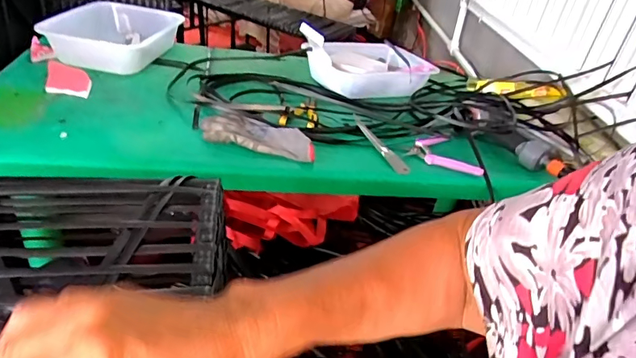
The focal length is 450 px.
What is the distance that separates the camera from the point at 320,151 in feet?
2.50

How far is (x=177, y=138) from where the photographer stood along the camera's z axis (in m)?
0.74

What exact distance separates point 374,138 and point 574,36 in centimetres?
70.9

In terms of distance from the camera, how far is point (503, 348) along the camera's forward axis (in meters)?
0.29

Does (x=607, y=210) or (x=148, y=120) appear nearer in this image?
(x=607, y=210)

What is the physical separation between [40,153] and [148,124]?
171mm

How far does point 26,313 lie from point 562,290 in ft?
0.94

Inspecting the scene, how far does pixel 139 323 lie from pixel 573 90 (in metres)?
1.09

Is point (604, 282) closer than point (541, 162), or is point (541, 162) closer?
point (604, 282)

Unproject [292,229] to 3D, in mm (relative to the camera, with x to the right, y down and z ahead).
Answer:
(-63, 128, 1137)

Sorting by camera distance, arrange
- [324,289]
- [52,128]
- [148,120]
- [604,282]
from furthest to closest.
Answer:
[148,120], [52,128], [324,289], [604,282]

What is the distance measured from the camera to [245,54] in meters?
1.09

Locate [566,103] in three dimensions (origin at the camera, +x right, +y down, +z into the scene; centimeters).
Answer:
(52.8, -15.9, 95.9)

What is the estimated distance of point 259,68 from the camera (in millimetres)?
1035

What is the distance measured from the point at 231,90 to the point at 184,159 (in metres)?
0.30

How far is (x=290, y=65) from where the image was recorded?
41.99 inches

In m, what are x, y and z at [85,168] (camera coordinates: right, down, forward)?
(-0.330, -0.014, 0.657)

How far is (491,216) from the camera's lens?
30.9 centimetres

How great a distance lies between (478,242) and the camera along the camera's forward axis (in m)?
0.31

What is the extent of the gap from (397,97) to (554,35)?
0.53m

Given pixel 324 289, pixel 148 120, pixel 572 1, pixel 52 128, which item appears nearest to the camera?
pixel 324 289

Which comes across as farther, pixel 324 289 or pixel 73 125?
pixel 73 125

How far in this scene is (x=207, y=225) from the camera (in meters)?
0.42
